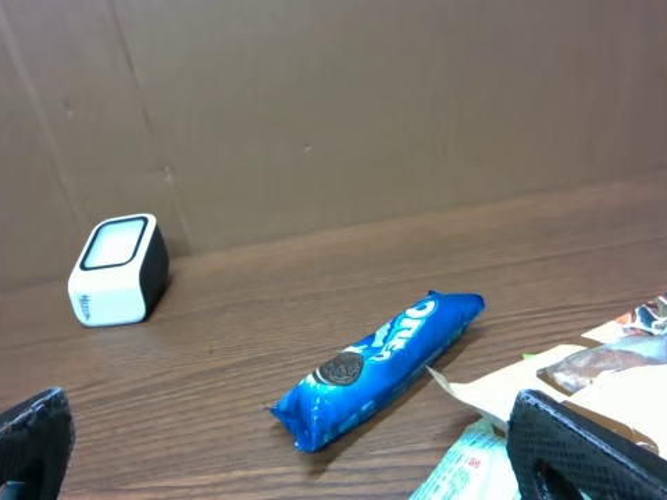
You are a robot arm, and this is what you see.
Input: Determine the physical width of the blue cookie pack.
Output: approx. 0.048 metres
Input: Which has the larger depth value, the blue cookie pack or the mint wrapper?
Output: the blue cookie pack
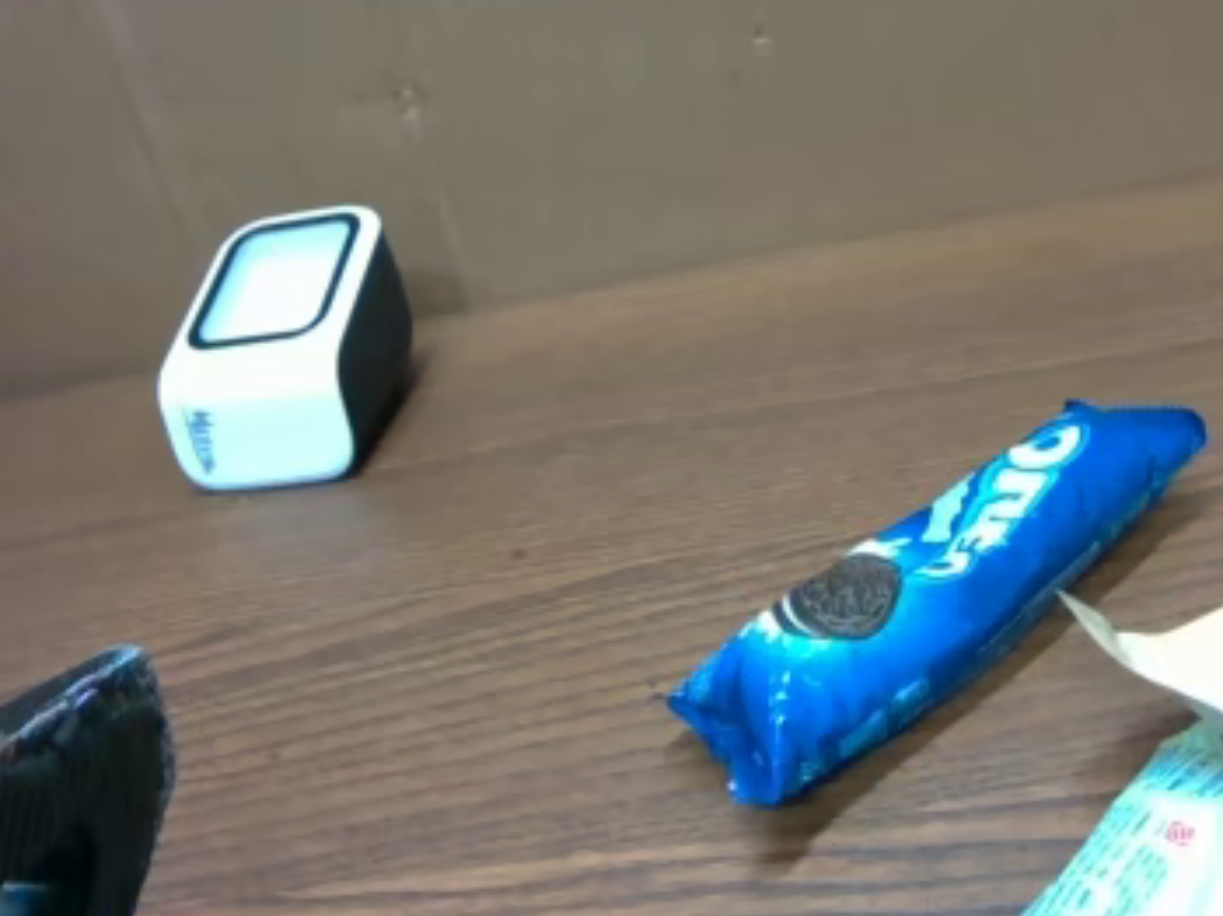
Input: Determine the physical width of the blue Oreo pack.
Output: approx. 0.051 metres
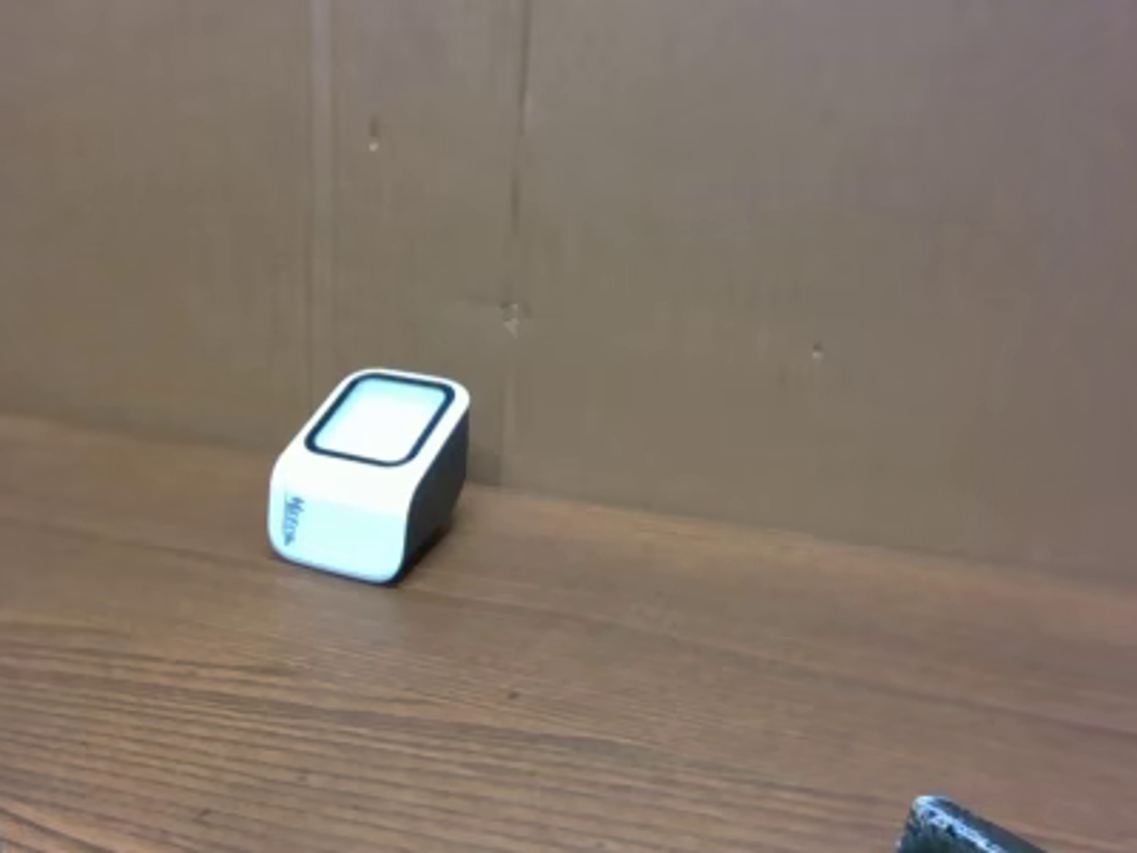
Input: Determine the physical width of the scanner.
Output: approx. 0.114 metres
